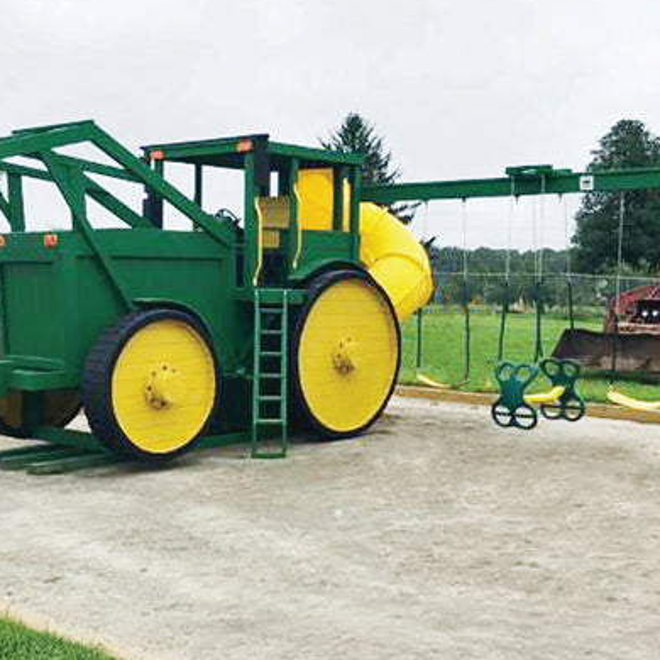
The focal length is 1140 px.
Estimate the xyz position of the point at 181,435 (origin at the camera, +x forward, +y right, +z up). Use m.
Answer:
(9.91, -1.27, -0.90)

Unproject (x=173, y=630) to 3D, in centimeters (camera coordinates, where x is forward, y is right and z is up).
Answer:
(548, -73, -139)

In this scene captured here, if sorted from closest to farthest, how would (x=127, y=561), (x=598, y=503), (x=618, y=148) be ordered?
(x=127, y=561) < (x=598, y=503) < (x=618, y=148)

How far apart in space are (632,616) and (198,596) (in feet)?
7.16

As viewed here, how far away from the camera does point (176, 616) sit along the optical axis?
18.7 ft

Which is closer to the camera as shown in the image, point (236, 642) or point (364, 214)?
point (236, 642)

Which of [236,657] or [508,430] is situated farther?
[508,430]

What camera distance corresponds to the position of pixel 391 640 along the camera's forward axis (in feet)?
17.6

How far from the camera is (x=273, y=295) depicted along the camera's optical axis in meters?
10.6

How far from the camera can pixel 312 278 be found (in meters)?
11.4

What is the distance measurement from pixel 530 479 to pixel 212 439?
120 inches

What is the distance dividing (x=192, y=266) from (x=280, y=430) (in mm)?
2160

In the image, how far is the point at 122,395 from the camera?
9.36 m

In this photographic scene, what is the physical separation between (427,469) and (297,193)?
10.7 ft

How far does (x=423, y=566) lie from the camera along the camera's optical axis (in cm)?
672

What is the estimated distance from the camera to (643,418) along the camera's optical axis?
13.2 metres

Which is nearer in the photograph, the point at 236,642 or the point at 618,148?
the point at 236,642

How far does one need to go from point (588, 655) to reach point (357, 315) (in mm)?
6762

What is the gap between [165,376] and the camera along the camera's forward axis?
382 inches

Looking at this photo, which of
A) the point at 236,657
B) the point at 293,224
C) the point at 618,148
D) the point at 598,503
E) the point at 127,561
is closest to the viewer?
the point at 236,657

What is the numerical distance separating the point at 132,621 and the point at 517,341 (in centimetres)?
2052

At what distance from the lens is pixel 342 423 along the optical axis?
38.0ft

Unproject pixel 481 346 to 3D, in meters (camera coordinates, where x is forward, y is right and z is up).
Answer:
(23.74, 3.14, -0.32)
